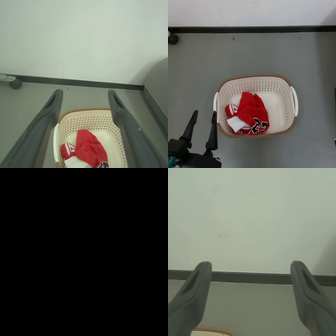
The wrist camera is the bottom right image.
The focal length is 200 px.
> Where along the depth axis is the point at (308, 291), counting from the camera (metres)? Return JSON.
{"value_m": 0.086}
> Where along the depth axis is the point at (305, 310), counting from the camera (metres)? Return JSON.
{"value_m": 0.084}
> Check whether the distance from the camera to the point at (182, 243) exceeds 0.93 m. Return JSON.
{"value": false}
